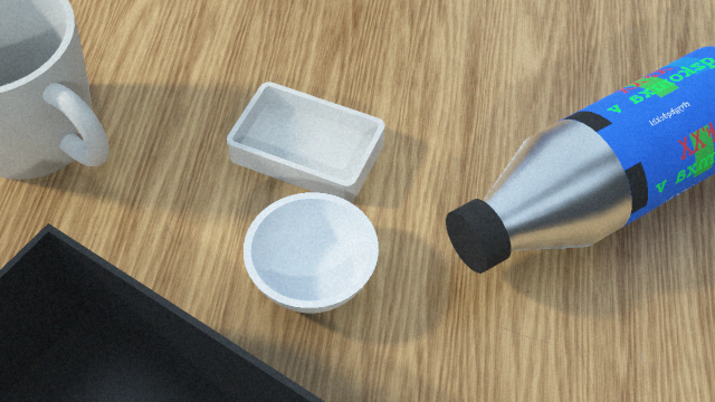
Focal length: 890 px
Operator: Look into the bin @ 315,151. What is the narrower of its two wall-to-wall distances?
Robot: Approximately 1.5 inches.
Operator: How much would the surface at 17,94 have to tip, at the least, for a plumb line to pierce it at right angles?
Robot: Approximately 88 degrees.
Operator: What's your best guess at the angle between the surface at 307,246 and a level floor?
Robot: Approximately 0 degrees.
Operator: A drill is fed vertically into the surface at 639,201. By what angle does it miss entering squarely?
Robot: Approximately 73 degrees.
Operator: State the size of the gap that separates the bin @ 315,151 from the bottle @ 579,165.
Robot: Approximately 2.0 inches.
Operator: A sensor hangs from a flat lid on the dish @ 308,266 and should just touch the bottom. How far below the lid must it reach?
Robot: Approximately 0.8 inches.
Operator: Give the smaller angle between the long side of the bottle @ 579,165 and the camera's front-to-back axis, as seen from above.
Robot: Approximately 57 degrees.
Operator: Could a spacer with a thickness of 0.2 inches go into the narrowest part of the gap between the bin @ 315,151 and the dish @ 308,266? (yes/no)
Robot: Yes.
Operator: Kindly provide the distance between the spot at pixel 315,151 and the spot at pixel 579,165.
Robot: Approximately 5.3 inches.
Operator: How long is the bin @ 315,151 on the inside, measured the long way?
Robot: Approximately 2.5 inches.
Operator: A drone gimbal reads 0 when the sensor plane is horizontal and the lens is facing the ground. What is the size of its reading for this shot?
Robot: Approximately 34 degrees.
